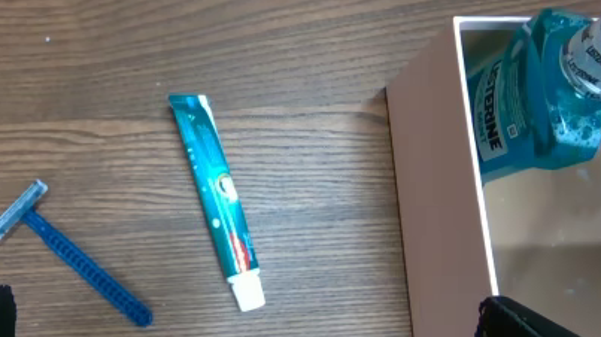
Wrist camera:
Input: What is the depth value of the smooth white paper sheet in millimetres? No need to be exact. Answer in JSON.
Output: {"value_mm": null}
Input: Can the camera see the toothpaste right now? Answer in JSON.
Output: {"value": true}
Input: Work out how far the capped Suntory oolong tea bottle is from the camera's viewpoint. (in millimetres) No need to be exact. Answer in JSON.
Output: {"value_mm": null}
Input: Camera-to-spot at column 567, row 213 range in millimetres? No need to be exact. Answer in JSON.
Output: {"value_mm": 366}
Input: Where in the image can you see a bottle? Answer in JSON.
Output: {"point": [533, 111]}
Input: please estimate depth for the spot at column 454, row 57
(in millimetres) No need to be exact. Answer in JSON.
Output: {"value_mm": 262}
